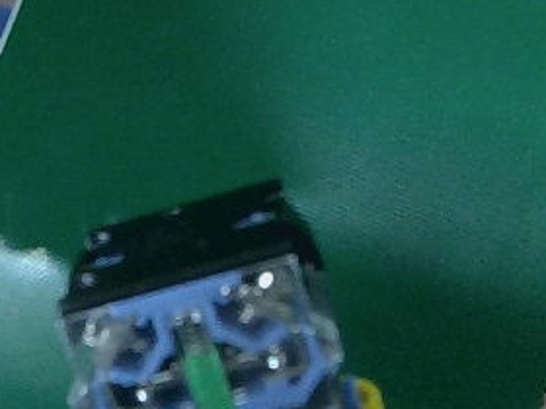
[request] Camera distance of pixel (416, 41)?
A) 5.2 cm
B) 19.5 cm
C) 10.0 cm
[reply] B) 19.5 cm
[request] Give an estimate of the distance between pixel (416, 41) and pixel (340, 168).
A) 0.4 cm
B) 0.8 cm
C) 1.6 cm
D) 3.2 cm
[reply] D) 3.2 cm
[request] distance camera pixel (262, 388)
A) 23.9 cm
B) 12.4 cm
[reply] B) 12.4 cm
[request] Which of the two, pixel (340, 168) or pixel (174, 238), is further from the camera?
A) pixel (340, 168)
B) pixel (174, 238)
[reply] A) pixel (340, 168)
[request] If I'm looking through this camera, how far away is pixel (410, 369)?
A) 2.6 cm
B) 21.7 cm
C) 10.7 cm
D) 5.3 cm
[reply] B) 21.7 cm
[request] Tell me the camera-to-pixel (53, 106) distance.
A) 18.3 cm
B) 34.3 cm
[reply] A) 18.3 cm
